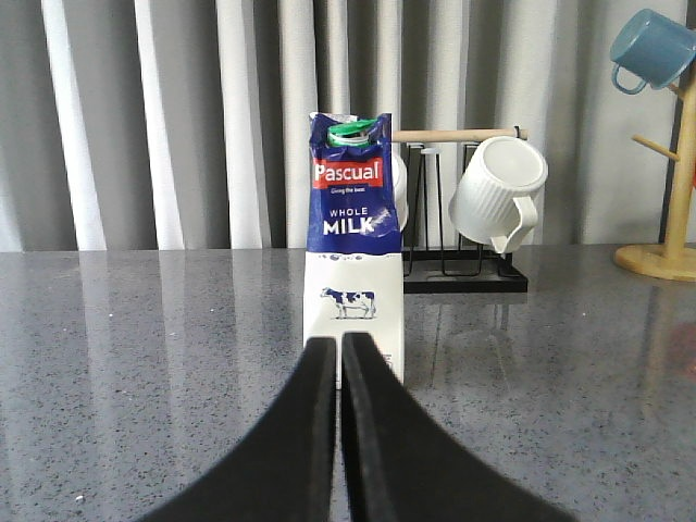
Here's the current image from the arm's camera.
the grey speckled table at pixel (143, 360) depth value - 45 centimetres
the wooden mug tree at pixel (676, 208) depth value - 66 centimetres
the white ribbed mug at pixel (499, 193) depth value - 54 centimetres
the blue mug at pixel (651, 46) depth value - 61 centimetres
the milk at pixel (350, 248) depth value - 36 centimetres
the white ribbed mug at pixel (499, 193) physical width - 8 centimetres
